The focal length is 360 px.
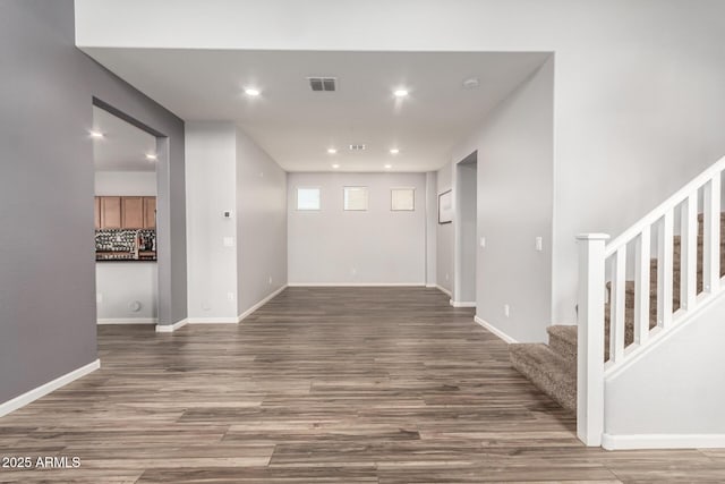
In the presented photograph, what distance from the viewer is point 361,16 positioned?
2975mm

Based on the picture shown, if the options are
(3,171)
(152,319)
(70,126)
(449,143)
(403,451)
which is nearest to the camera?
(403,451)

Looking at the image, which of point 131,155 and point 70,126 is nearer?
point 70,126

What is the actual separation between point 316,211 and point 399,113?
4.56 m

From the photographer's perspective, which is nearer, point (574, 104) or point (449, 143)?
point (574, 104)

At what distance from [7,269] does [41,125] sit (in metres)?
1.07

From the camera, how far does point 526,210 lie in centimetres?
346

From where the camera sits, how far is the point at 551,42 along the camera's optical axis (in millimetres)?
2986

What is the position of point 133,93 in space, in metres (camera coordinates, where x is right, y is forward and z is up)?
(-2.38, 3.70, 1.54)

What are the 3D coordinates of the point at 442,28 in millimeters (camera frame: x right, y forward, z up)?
(667, 2982, 1778)

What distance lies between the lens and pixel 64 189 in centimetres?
282

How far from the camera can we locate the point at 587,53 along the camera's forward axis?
3002mm

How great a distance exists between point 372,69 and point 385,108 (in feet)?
3.10

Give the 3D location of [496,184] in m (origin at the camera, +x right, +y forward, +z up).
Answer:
(1.57, 4.18, 0.68)

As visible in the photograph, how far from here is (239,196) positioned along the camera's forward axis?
498 cm

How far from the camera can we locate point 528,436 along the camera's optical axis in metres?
2.02

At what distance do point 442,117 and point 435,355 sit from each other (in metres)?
2.90

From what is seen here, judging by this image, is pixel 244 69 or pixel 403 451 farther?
pixel 244 69

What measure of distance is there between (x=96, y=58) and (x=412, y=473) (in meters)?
3.94

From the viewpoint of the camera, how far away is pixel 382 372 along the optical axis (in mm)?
3027

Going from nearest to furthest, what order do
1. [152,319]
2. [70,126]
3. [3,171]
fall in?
[3,171] → [70,126] → [152,319]

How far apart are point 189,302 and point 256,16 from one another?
3597 millimetres

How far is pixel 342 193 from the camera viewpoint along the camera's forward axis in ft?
28.3
